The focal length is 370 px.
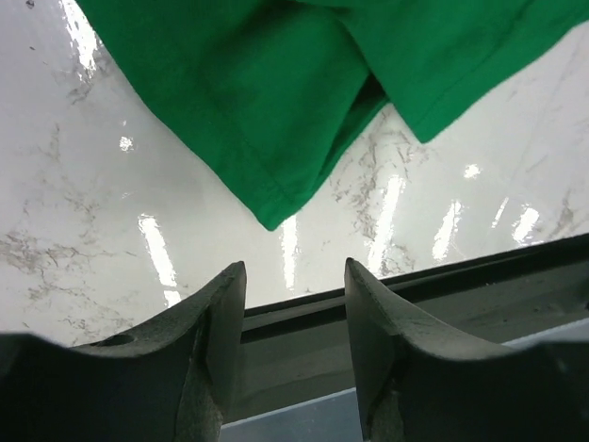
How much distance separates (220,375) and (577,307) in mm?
426

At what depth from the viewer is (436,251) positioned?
0.814 feet

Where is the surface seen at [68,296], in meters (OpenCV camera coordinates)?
(-0.113, 0.038, 0.183)

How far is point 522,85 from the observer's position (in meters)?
0.18

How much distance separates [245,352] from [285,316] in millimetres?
42

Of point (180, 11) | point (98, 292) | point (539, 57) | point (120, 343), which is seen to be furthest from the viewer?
point (98, 292)

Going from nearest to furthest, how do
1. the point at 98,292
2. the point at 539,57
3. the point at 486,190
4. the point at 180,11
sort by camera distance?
the point at 180,11 → the point at 539,57 → the point at 98,292 → the point at 486,190

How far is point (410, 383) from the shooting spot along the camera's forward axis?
62 mm

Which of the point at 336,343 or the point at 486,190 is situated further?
the point at 336,343

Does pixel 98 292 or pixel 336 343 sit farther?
pixel 336 343

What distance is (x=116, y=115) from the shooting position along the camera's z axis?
0.440 feet

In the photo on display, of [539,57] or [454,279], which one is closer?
[539,57]

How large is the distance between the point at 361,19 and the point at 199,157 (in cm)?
8.1

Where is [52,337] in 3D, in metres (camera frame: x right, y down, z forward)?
(-0.132, 0.064, 0.199)

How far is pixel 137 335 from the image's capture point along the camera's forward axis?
0.08 m

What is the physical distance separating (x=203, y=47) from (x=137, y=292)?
13.1 centimetres

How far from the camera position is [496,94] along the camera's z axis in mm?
176

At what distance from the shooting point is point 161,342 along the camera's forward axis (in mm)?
72

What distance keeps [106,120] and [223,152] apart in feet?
0.14

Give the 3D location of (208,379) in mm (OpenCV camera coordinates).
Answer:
(-20, 37, 86)

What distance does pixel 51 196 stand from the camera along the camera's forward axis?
0.15 m

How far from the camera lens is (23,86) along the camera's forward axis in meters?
0.12

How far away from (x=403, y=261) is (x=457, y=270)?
0.188 ft
